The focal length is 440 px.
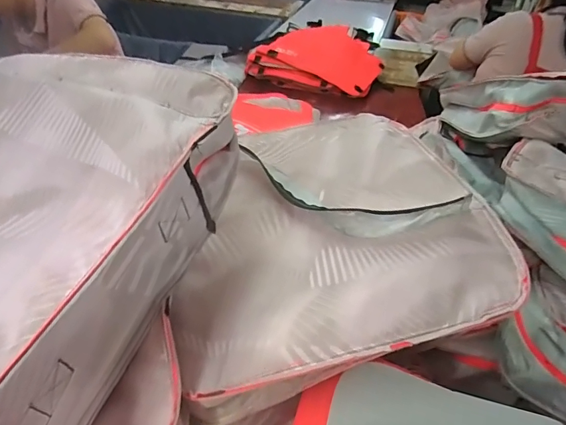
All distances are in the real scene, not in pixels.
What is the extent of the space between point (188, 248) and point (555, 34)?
1.49 metres

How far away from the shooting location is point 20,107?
463 millimetres

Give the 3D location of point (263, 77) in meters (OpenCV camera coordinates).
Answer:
(-0.079, -0.532, 1.744)

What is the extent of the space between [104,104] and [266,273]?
0.822 feet

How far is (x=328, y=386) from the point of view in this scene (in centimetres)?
45.8

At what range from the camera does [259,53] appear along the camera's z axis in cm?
175.8

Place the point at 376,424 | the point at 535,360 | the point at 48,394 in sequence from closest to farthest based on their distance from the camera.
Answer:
the point at 48,394 < the point at 376,424 < the point at 535,360

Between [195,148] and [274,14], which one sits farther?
[274,14]

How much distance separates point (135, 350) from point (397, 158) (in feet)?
1.37

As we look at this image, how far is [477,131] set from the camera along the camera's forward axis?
2.598 feet

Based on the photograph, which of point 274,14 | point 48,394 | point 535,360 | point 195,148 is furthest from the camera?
point 274,14

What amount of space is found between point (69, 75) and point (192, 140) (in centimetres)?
20.7

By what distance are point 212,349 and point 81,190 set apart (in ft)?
0.65

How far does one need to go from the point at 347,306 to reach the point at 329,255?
0.09m

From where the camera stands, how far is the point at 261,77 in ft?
5.75

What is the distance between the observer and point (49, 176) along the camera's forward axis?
1.322 ft

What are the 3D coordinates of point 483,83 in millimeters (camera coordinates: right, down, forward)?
(366, -236, 808)

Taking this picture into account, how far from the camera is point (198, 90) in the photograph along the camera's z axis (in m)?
0.47

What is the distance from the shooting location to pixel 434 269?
1.431ft

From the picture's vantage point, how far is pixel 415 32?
242.7 centimetres

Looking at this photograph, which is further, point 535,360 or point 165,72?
point 535,360

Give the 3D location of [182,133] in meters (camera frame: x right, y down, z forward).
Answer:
(-0.094, -0.074, 0.416)

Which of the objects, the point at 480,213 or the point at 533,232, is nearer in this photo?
the point at 480,213
